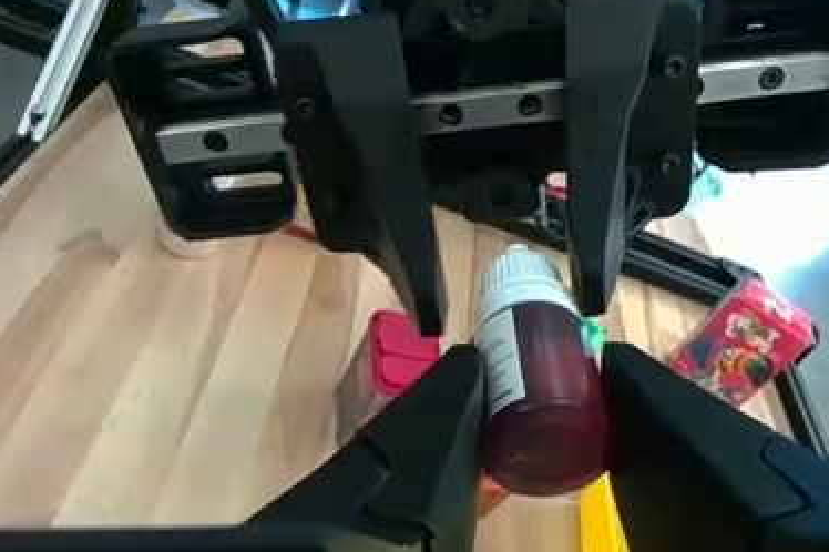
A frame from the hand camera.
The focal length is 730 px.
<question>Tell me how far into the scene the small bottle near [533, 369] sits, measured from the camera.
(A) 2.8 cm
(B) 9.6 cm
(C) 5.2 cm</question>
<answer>(B)</answer>
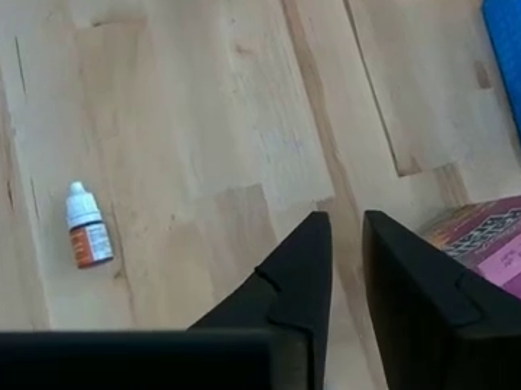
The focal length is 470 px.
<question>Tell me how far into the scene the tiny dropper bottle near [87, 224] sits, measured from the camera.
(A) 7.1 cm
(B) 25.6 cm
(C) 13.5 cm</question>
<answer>(B)</answer>
